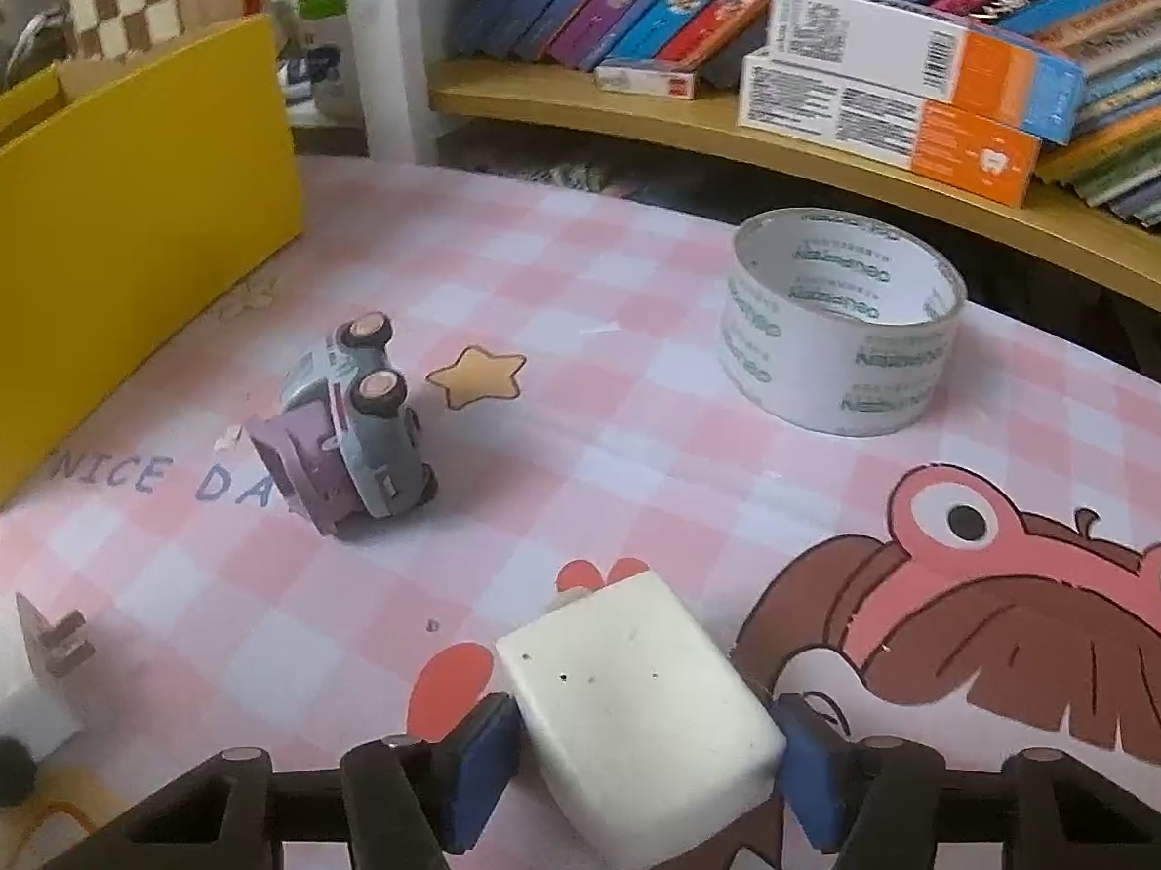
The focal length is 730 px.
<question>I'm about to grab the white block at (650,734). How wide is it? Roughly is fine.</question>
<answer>It measures about 4 cm.</answer>
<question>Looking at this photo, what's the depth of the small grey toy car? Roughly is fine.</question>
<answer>Estimated at 18 cm.</answer>
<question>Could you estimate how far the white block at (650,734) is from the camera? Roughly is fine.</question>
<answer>It's 13 cm away.</answer>
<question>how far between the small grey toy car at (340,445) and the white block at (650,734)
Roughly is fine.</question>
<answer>About 11 cm.</answer>
